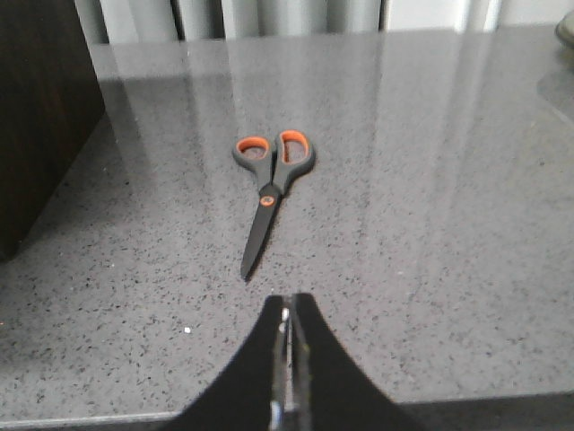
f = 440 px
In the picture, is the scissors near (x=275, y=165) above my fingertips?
Yes

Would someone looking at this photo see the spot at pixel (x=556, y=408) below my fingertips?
Yes

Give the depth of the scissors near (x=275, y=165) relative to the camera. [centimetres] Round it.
Around 40 cm

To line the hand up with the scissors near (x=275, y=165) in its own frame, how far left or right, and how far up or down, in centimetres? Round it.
Left 1 cm, down 4 cm

